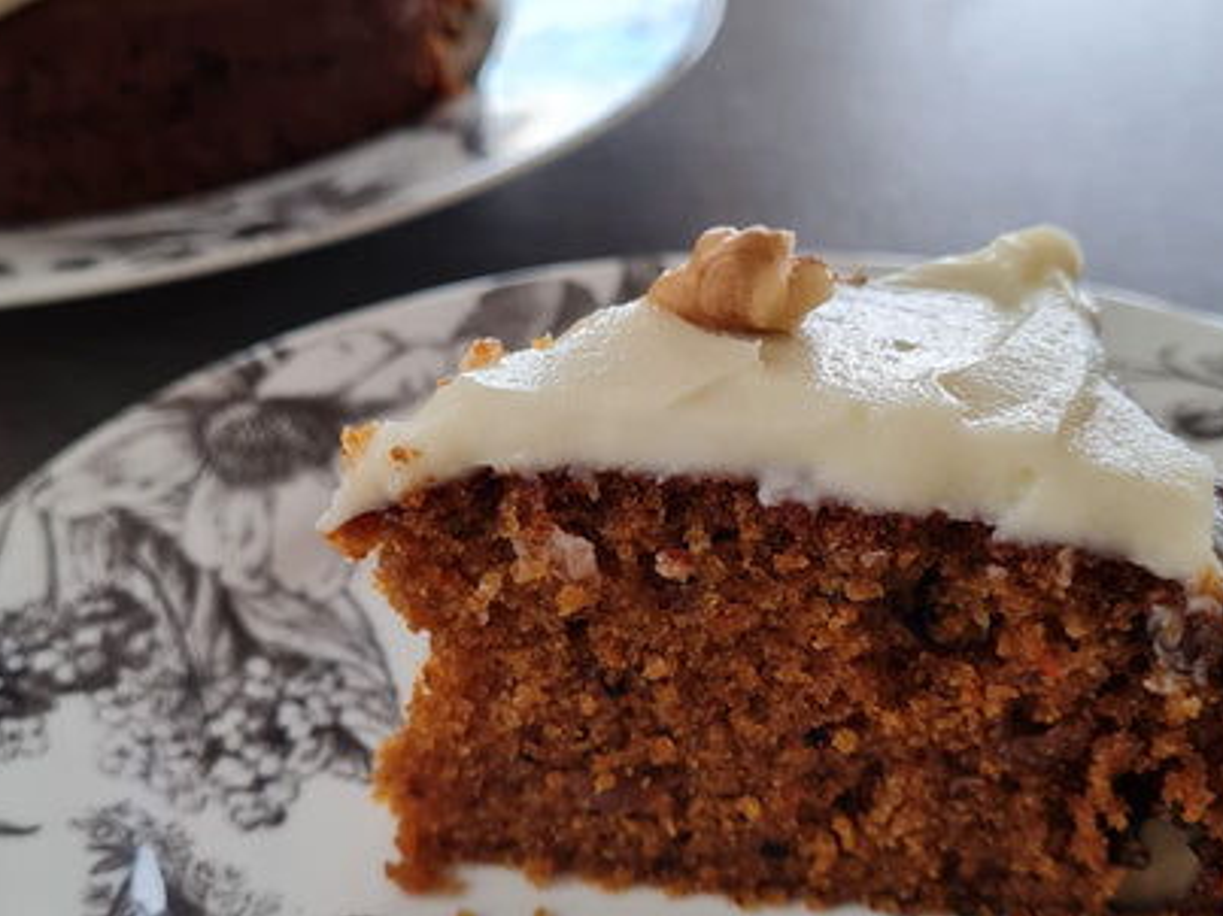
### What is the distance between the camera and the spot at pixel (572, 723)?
0.274 m

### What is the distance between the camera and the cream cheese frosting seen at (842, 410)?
0.246 m

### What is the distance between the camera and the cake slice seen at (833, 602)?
0.256 m

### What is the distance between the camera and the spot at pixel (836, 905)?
0.272 m

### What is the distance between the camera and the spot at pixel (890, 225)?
0.390 m

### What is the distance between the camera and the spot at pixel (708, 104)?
0.429 m

